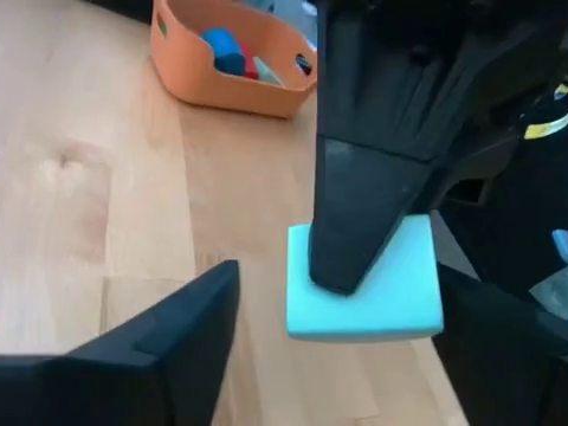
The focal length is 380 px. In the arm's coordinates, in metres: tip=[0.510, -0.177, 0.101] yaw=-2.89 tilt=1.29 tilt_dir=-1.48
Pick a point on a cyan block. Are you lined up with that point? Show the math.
Cyan block: pixel (366, 284)
Spot straight below the gripper: (327, 284)
Offset right in the image ≈ 0.000 m
Offset up in the image ≈ -0.012 m
Image right, in the arm's axes = (cos(yaw), sin(yaw)) = (cos(-2.89), sin(-2.89)) = (-0.969, -0.249)
Image up, in the arm's axes = (-sin(yaw), cos(yaw)) = (0.249, -0.969)
Move = offset right * image right + offset up * image up = 0.000 * (-0.969, -0.249) + (-0.012) * (0.249, -0.969) = (-0.003, 0.012) m
New position = tip + move = (0.510, -0.177) + (-0.003, 0.012) = (0.507, -0.165) m
Length of the move = sqrt((-0.003)^2 + 0.012^2) = 0.012 m
Lined up (within 0.02 m)? 0.012 < 0.02, so yes
